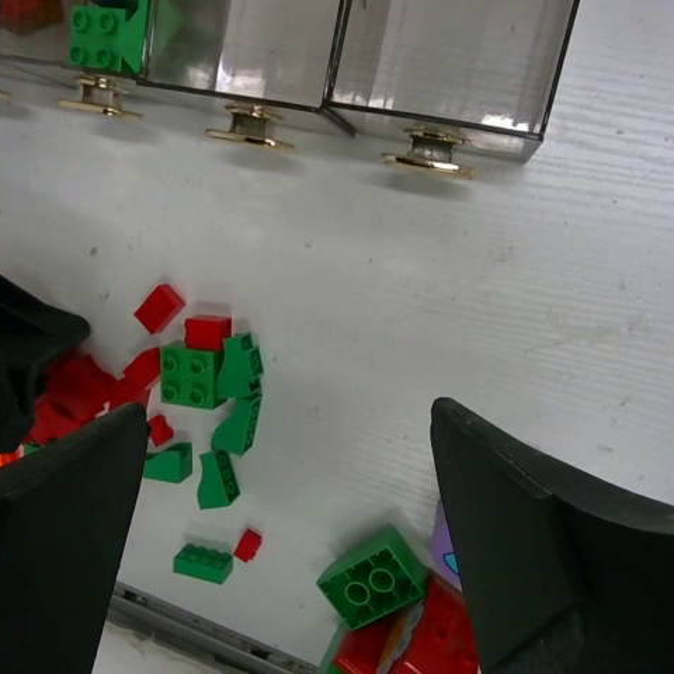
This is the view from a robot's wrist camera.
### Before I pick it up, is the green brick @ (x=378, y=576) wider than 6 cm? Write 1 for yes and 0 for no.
0

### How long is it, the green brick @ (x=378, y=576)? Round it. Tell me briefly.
5 cm end to end.

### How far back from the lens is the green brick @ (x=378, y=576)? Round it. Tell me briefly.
28 cm from the camera.

